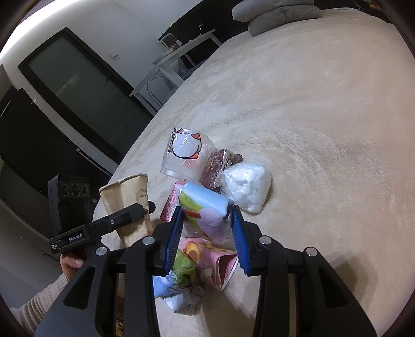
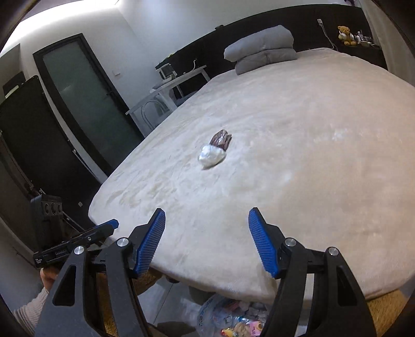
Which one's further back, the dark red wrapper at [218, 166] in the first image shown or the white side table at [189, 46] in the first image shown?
It would be the white side table.
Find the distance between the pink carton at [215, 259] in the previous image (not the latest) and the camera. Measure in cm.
It's 11.7cm away.
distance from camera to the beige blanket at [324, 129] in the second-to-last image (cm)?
14.2cm.
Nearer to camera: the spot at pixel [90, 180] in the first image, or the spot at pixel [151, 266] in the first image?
The closer one is the spot at pixel [151, 266] in the first image.
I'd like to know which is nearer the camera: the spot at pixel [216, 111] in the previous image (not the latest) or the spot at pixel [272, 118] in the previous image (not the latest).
The spot at pixel [272, 118] in the previous image (not the latest) is closer.
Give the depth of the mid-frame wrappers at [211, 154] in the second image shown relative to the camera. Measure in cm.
It's 32.2cm away.
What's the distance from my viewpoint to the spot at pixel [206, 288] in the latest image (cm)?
That's 19.5cm.
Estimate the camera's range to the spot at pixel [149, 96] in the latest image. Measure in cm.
Roughly 119.7cm from the viewpoint.
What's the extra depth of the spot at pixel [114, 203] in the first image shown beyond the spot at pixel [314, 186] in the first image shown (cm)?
Roughly 4.5cm farther from the camera.
